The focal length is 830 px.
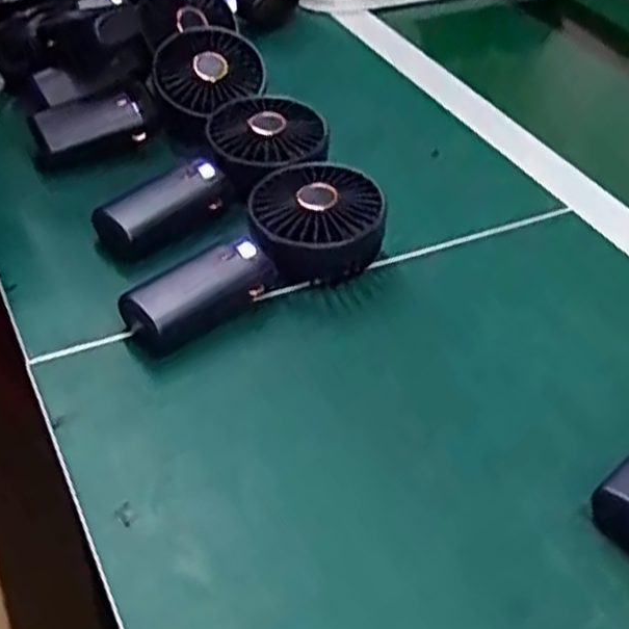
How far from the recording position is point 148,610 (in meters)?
0.376

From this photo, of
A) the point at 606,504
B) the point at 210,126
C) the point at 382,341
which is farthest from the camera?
the point at 210,126

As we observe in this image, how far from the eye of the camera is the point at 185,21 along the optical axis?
0.746 meters

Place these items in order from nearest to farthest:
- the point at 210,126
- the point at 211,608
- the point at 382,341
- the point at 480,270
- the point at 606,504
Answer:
the point at 211,608 < the point at 606,504 < the point at 382,341 < the point at 480,270 < the point at 210,126

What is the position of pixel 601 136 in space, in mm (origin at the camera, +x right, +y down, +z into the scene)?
(379, -234, 1130)

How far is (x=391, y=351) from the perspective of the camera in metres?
0.499

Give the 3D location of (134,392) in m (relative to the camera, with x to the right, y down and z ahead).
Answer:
(-0.103, 0.045, 0.475)

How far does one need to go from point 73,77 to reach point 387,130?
0.290 metres

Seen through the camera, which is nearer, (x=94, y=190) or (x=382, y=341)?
(x=382, y=341)

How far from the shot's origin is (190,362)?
0.494 meters

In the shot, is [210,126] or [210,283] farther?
[210,126]

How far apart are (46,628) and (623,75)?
91.3cm

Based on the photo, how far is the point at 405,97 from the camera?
69.0cm

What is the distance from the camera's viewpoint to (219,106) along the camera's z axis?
2.221 ft

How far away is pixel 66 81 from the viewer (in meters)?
0.749

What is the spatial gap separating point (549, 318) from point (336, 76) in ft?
0.953

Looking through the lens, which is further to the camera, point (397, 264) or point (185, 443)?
point (397, 264)

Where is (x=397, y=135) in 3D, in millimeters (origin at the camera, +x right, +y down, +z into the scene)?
(66, -142, 674)

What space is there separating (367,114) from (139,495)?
1.237 ft

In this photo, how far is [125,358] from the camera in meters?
0.498

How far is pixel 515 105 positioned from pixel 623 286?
663 millimetres

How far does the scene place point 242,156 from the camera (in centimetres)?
61.3

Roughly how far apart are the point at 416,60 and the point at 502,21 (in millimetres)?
218
